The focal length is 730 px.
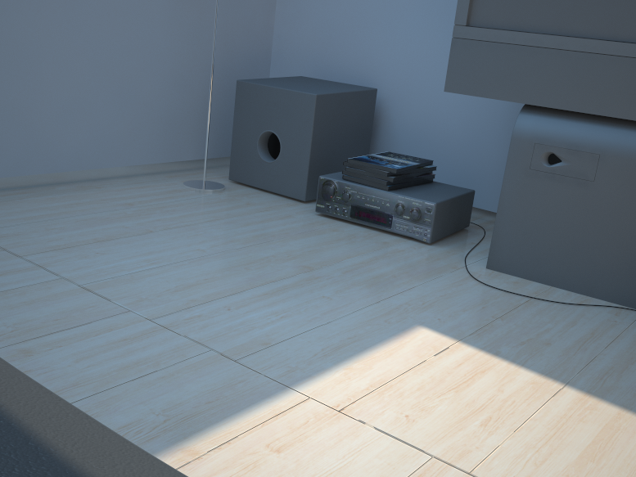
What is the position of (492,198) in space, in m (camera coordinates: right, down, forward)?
(0.66, -0.15, 2.75)

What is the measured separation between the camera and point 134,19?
8.75 feet

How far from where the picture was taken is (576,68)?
77.7 inches

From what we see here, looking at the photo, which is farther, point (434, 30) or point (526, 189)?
point (434, 30)

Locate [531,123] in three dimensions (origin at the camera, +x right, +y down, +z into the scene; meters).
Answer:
(0.61, -0.33, 2.05)

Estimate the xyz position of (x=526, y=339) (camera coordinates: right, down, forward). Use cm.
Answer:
(48, 23, 167)

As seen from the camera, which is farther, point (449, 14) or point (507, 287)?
point (449, 14)

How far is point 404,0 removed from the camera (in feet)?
9.33

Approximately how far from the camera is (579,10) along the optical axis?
1.96 m

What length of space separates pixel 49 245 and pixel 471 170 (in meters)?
1.57

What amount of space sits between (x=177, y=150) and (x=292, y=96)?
0.61 m

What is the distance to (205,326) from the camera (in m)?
1.54

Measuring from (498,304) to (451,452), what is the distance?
0.76 metres

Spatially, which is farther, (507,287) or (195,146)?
(195,146)

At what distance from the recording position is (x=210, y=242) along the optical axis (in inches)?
83.5

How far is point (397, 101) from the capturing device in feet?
9.63

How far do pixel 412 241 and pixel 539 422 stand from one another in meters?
1.12

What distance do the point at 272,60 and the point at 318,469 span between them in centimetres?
250

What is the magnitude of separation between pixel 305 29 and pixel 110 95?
3.10 feet

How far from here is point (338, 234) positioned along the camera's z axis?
2.36 meters

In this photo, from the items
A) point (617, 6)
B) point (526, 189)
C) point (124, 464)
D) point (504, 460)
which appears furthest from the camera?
point (526, 189)

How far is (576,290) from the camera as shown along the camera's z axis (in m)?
2.04

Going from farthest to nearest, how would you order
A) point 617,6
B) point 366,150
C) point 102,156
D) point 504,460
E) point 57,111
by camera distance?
point 366,150
point 102,156
point 57,111
point 617,6
point 504,460
